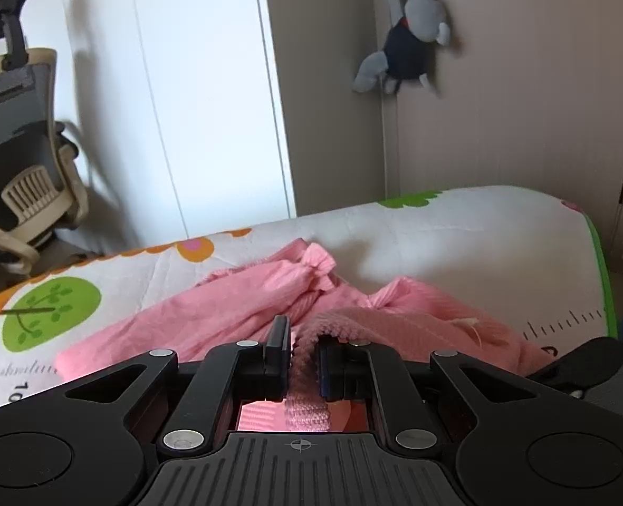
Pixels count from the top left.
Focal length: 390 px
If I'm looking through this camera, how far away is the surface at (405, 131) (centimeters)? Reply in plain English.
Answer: From the lens, the surface at (405, 131) is about 118.7 cm away.
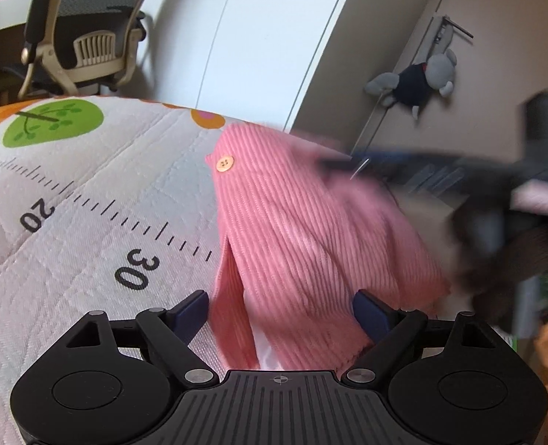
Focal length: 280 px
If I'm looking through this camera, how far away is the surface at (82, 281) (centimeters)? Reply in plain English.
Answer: From the lens, the surface at (82, 281) is about 13.5 cm away.
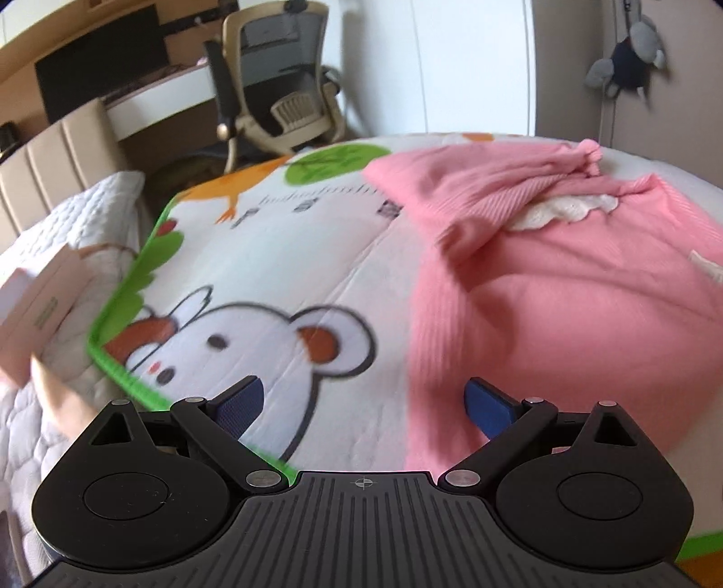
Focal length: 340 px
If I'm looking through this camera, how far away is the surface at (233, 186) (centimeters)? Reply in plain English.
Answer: From the lens, the surface at (233, 186) is about 48.4 cm away.
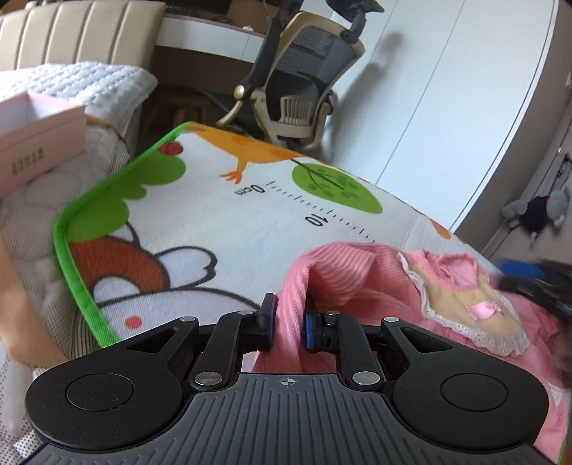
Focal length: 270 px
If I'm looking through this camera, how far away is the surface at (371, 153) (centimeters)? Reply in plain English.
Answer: From the lens, the surface at (371, 153) is about 105.6 cm away.
